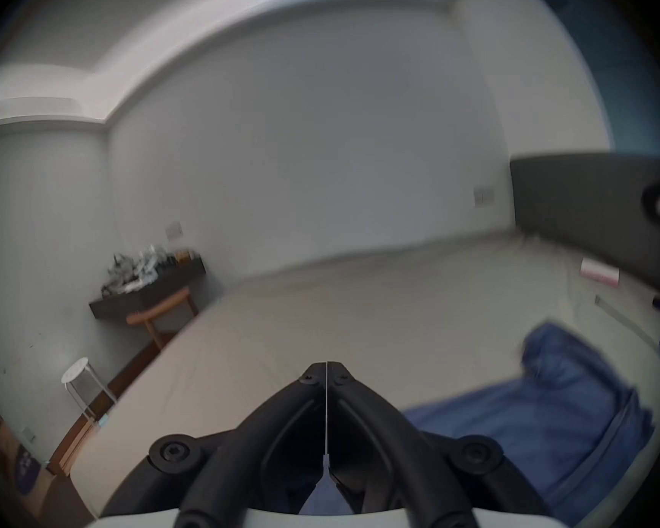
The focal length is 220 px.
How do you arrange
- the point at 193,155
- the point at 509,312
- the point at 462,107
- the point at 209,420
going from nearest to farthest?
the point at 209,420
the point at 509,312
the point at 462,107
the point at 193,155

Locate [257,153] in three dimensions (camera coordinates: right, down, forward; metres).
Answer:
(-0.439, -0.685, 1.167)

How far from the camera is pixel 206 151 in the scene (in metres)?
1.17

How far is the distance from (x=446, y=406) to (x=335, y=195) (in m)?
1.15

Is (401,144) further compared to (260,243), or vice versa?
(260,243)

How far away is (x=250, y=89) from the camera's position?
1034mm

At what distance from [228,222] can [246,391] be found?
45.28 inches

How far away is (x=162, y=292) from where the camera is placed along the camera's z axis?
979 millimetres

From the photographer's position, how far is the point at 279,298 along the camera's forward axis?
96.0cm

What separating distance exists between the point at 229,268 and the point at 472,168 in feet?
5.81

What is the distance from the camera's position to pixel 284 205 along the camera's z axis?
125.7cm

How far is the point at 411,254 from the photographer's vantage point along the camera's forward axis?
44.24 inches

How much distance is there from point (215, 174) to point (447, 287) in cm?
145.8

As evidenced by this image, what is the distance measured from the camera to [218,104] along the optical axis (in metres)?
1.06

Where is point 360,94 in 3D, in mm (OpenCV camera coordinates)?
(184, -1010, 1022)

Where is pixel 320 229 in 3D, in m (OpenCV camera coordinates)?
(-0.055, -0.206, 1.288)

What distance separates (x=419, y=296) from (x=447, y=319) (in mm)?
171

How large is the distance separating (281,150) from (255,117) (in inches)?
11.83

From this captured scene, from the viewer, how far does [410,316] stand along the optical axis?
23.98 inches

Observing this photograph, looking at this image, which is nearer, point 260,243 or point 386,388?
point 386,388

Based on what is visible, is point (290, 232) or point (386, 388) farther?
point (290, 232)

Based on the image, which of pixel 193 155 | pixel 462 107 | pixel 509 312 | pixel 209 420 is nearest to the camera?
pixel 209 420

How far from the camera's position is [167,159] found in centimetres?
118.2
